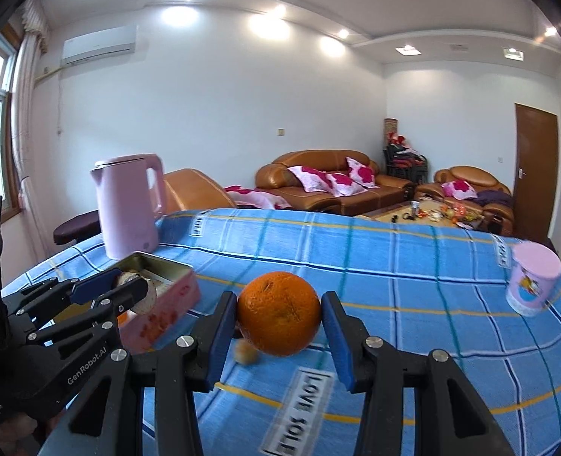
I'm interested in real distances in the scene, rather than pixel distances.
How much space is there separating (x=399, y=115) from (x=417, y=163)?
3.718 ft

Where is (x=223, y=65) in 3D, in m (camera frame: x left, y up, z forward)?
(0.617, 1.798, 2.025)

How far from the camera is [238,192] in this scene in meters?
1.629

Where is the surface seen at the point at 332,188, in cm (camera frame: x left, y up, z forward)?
(-54.3, 41.7, 235.7)

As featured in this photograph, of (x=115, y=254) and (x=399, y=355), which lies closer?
(x=399, y=355)

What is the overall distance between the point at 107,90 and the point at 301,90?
2310 millimetres

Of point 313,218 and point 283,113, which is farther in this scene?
point 283,113

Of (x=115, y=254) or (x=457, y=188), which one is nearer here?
(x=115, y=254)

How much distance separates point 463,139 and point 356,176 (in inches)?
86.50

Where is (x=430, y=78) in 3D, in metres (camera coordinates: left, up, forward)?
(-2.668, 2.680, 2.818)

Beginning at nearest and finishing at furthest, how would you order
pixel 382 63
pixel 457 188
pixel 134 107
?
1. pixel 134 107
2. pixel 457 188
3. pixel 382 63

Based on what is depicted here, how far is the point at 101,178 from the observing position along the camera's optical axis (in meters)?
0.349

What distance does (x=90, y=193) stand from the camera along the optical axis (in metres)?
1.603

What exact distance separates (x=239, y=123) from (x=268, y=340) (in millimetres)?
2579

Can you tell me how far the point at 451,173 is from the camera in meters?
2.761

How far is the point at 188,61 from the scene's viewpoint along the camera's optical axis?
181.0cm

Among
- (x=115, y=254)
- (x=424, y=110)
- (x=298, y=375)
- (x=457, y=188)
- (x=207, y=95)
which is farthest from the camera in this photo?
(x=424, y=110)

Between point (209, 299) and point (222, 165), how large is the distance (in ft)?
7.425

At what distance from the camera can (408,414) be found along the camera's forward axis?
12.3cm

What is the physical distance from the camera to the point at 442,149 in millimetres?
3048

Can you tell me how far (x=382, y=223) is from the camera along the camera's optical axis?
377mm

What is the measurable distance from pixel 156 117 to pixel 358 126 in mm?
2958

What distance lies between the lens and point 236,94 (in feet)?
7.260
